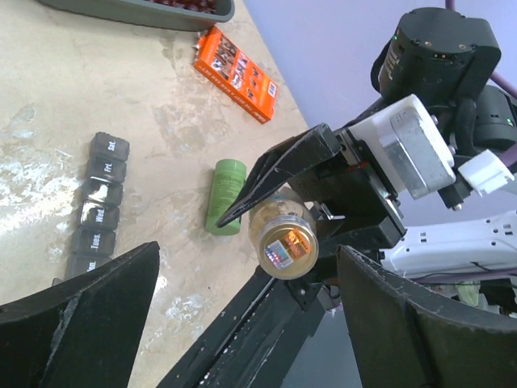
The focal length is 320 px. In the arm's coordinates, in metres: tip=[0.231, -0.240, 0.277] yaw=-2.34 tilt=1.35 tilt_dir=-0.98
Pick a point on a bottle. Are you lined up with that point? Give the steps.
Bottle: pixel (230, 171)
Where the gripper would land if lowered vertically: (79, 296)
Error right in the image: about 0.154 m
Error up in the image: about 0.187 m
Image right, in the arm's axes = (cos(yaw), sin(yaw)) = (cos(-2.34), sin(-2.34)) = (-0.696, -0.718)
Image up, in the arm's axes = (-sin(yaw), cos(yaw)) = (0.718, -0.696)
Move = error right * image right + error up * image up = 0.154 * (-0.696, -0.718) + 0.187 * (0.718, -0.696) = (0.027, -0.241) m
New position = tip + move = (0.231, -0.240) + (0.027, -0.241) = (0.258, -0.481) m
Length of the move = sqrt(0.027^2 + (-0.241)^2) = 0.243 m
Lined up (within 0.02 m)? 0.243 >= 0.02, so no
